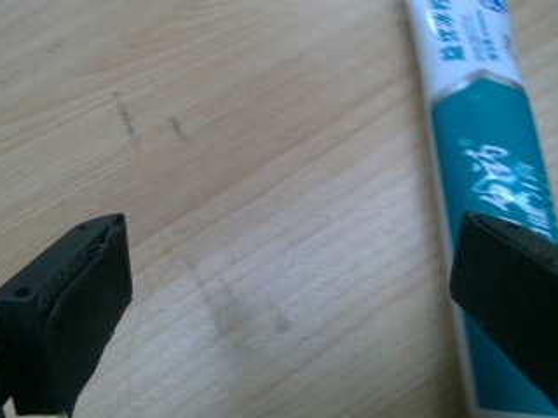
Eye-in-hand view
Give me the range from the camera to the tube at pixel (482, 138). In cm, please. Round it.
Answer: Looking through the camera, the tube at pixel (482, 138) is about 13 cm away.
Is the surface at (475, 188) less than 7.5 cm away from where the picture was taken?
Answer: no
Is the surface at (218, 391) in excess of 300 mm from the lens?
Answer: no
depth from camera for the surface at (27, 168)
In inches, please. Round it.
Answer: From the viewpoint of this photo, the surface at (27, 168) is 7 in away.
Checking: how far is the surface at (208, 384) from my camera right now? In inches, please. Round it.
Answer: The camera is separated from the surface at (208, 384) by 5 in.
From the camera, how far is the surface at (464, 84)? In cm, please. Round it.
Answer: The surface at (464, 84) lies at roughly 14 cm from the camera.
